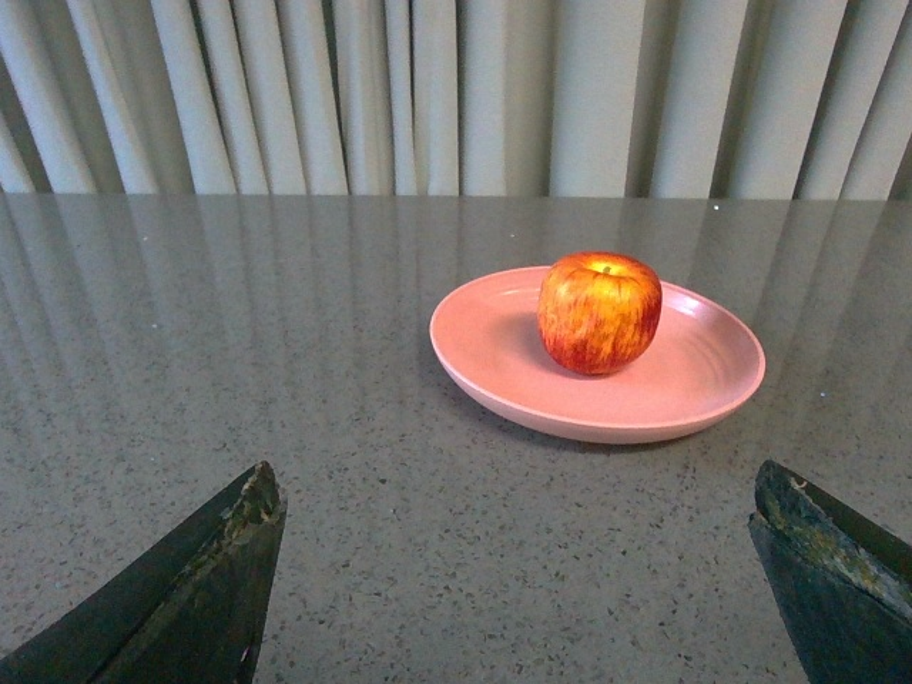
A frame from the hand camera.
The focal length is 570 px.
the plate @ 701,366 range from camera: 342 mm
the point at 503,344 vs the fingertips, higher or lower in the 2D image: higher
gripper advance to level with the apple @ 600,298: 196 mm
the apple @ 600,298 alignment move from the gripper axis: right: 68 mm; down: 57 mm
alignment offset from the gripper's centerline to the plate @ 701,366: right: 140 mm; down: 110 mm
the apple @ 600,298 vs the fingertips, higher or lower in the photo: higher
